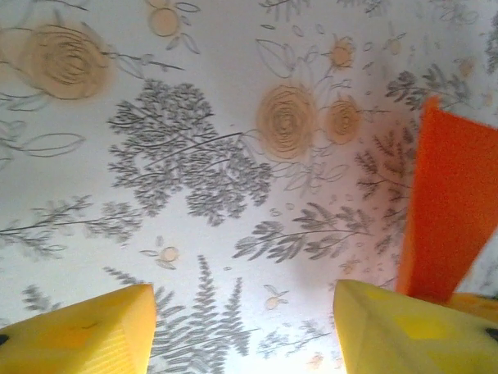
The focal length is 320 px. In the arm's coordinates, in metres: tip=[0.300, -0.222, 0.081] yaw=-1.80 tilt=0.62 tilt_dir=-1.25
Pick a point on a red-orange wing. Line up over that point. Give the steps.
Red-orange wing: pixel (453, 205)
Going straight down, the gripper lands at: (170, 238)
Error right in the image ≈ 0.130 m
Error up in the image ≈ 0.010 m
Image right, in the arm's axes = (cos(yaw), sin(yaw)) = (cos(-1.80), sin(-1.80)) = (-0.227, -0.974)
Image up, in the arm's axes = (-sin(yaw), cos(yaw)) = (0.974, -0.227)
Move = error right × image right + error up × image up = 0.130 × (-0.227, -0.974) + 0.010 × (0.974, -0.227) = (-0.020, -0.129) m
New position = tip + move = (0.300, -0.222) + (-0.020, -0.129) = (0.280, -0.351) m
Length of the move = √((-0.020)² + (-0.129)²) = 0.131 m
Lined up to begin with (within 0.02 m)? 0.131 ≥ 0.02, so no
